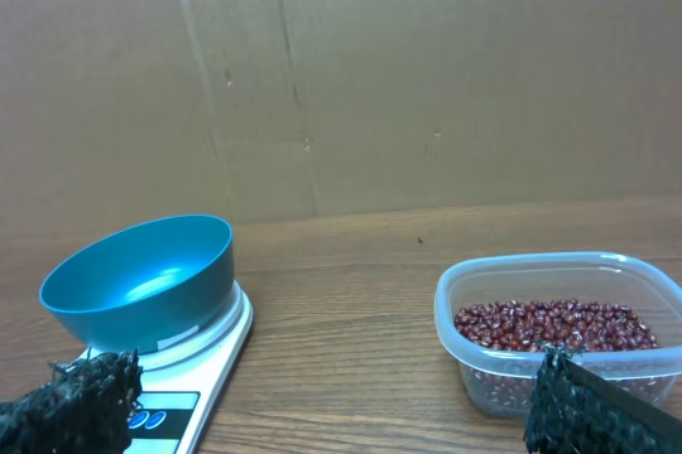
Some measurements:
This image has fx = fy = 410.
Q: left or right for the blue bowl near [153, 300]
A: left
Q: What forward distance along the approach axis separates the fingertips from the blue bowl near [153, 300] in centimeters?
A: approx. 18.4 centimetres
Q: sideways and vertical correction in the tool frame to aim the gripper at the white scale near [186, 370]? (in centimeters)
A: left 12.9 centimetres / down 18.2 centimetres
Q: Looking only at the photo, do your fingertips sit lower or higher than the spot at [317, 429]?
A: higher
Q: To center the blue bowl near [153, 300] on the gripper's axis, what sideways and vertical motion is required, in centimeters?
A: left 14.1 centimetres / down 10.9 centimetres
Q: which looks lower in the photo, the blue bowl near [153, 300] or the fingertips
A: the fingertips
